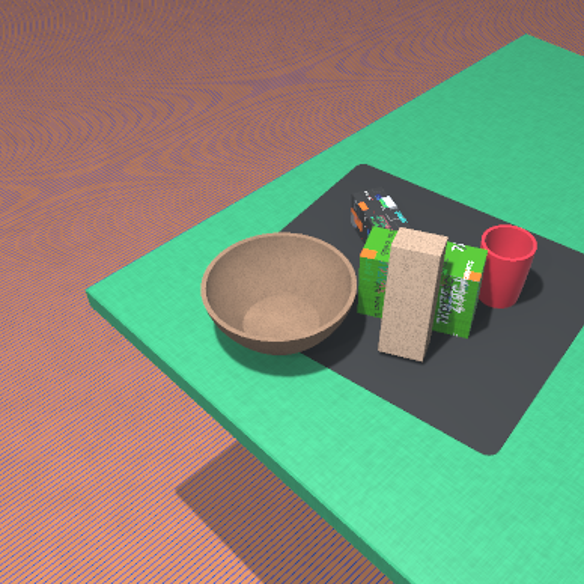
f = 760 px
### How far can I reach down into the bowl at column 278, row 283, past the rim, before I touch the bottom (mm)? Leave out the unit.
57

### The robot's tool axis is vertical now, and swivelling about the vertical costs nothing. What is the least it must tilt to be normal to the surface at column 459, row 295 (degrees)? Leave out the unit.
90

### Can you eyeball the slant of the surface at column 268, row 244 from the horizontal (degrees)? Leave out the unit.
72

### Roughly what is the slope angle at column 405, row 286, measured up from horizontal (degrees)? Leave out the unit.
79

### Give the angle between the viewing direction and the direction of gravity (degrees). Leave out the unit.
45

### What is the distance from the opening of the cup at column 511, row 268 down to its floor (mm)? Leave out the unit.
67

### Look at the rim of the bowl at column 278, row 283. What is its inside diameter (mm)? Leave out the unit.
145

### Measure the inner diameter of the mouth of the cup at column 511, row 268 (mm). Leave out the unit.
49

